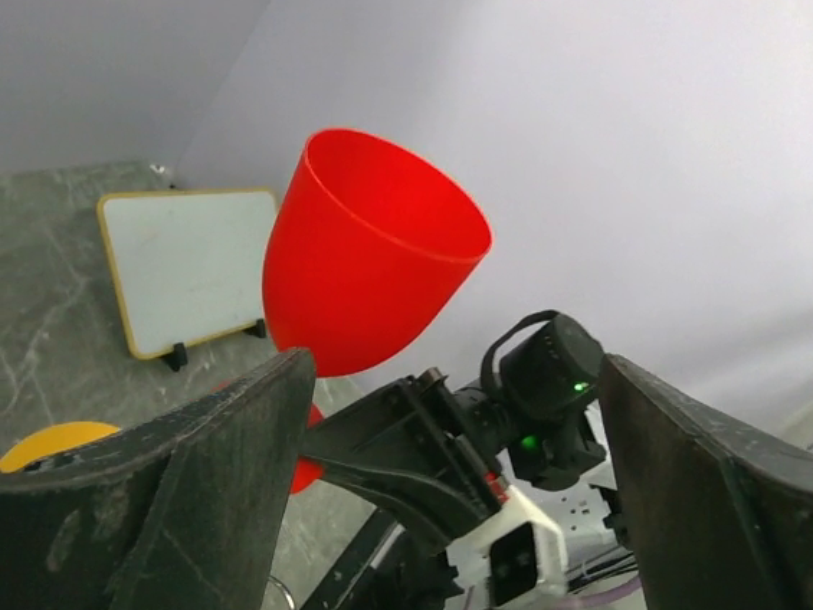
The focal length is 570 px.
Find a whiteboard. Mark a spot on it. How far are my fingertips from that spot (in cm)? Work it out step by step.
Where the fingertips would meet: at (463, 358), depth ~ 14.9 cm
Whiteboard: at (183, 248), depth ~ 77.3 cm
Forward = object depth - fingertip depth = 77.3 - 14.9 = 62.4 cm
Right of the fingertips ~ -38.2 cm
Down from the fingertips ~ -7.3 cm
Straight-line distance = sqrt(forward**2 + right**2 + down**2) = sqrt(62.4**2 + (-38.2)**2 + (-7.3)**2) = 73.5 cm
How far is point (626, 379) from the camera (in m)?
0.12
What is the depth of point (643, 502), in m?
0.10
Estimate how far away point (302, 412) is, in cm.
13.4
